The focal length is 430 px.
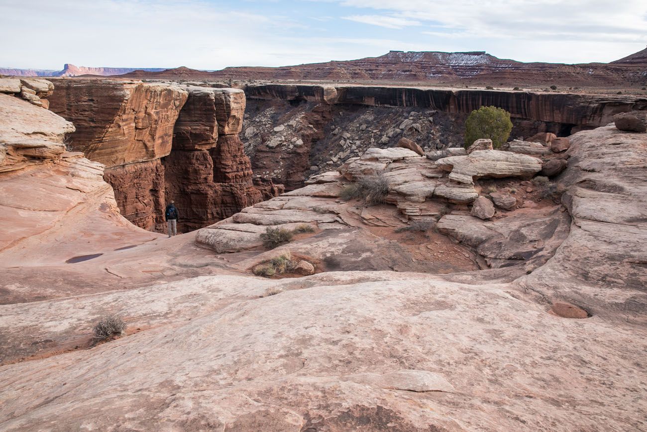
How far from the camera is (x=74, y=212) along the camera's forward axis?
1106cm

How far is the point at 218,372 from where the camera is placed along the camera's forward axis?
3270 millimetres

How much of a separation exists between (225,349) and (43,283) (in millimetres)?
4244

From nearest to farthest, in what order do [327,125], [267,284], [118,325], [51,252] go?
[118,325] → [267,284] → [51,252] → [327,125]

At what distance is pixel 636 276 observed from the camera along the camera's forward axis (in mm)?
5395

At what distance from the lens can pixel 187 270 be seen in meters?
8.16

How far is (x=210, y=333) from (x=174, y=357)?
496mm

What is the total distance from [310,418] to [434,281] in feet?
11.2

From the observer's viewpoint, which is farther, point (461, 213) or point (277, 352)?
point (461, 213)

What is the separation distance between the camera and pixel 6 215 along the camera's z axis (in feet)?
31.5

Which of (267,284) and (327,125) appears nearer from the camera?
(267,284)

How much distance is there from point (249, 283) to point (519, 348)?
389 centimetres

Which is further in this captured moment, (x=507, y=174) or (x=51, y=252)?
(x=507, y=174)

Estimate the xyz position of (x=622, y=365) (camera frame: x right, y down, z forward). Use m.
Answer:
(2.54, 1.27, 3.62)

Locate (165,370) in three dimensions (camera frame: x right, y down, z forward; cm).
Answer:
(-124, 122, 336)

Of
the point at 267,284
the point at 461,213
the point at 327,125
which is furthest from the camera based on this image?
the point at 327,125

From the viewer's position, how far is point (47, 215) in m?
10.3

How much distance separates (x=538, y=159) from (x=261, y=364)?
38.3ft

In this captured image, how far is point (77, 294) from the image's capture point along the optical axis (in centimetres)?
620

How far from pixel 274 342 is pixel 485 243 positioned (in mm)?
6811

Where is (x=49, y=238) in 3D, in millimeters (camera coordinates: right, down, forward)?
(-6155, 514, 9594)

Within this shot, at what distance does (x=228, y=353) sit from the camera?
360 centimetres

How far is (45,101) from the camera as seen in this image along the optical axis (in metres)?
13.9
